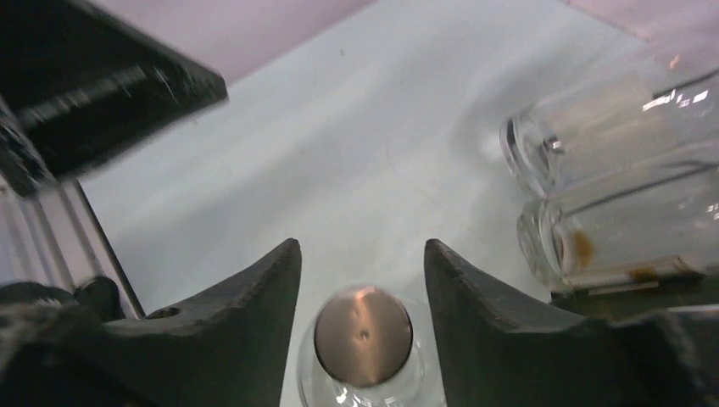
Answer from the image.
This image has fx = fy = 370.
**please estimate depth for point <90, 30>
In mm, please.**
119 millimetres

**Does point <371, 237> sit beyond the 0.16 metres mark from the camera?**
yep

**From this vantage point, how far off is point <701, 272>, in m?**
0.239 metres

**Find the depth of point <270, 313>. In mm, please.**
104 millimetres

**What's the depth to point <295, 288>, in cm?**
14.1 centimetres

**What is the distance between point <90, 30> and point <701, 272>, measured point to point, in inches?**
13.9 inches

